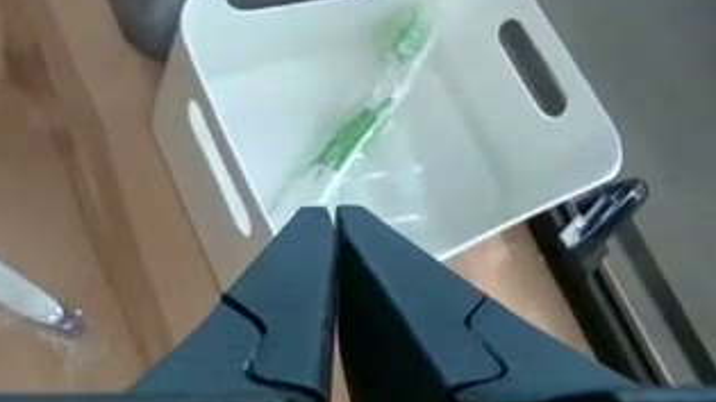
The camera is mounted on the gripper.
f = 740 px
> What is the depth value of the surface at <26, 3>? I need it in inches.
approx. 13.0 in
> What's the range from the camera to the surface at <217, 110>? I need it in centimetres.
approx. 27.2 cm
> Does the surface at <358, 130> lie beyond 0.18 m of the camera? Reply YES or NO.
YES
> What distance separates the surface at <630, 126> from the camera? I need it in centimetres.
approx. 186.7 cm
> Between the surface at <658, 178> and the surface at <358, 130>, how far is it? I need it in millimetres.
approx. 1611 mm
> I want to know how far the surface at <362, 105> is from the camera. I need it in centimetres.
approx. 39.9 cm
